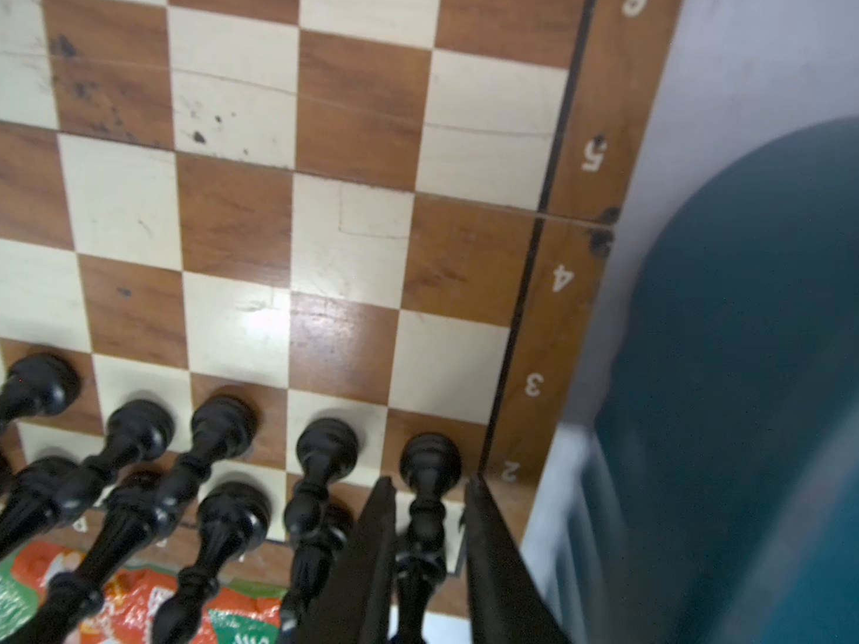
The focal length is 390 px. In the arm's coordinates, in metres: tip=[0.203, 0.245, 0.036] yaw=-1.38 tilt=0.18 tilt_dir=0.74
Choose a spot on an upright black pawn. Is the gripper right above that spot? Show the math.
Upright black pawn: pixel (430, 458)
Going straight down, the gripper lands at: (424, 497)
Error right in the image ≈ 0.000 m
Error up in the image ≈ 0.007 m
Image right, in the arm's axes = (cos(yaw), sin(yaw)) = (cos(-1.38), sin(-1.38)) = (0.190, -0.982)
Image up, in the arm's axes = (-sin(yaw), cos(yaw)) = (0.982, 0.190)
Move = error right · image right + error up · image up = 0.000 · (0.190, -0.982) + 0.007 · (0.982, 0.190) = (0.007, 0.001) m
New position = tip + move = (0.203, 0.245) + (0.007, 0.001) = (0.210, 0.246) m
Distance to move = √(0.007² + 0.001²) = 0.007 m
Lined up (within 0.02 m)? 0.007 < 0.02, so yes
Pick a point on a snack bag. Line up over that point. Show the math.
Snack bag: pixel (122, 599)
Going straight down, the gripper lands at: (424, 497)
Error right in the image ≈ -0.102 m
Error up in the image ≈ -0.061 m
Image right, in the arm's axes = (cos(yaw), sin(yaw)) = (cos(-1.38), sin(-1.38)) = (0.190, -0.982)
Image up, in the arm's axes = (-sin(yaw), cos(yaw)) = (0.982, 0.190)
Move = error right · image right + error up · image up = -0.102 · (0.190, -0.982) + (-0.061) · (0.982, 0.190) = (-0.079, 0.089) m
New position = tip + move = (0.203, 0.245) + (-0.079, 0.089) = (0.124, 0.334) m
Distance to move = √((-0.079)² + 0.089²) = 0.119 m
Lined up to begin with (within 0.02 m)? 0.119 ≥ 0.02, so no
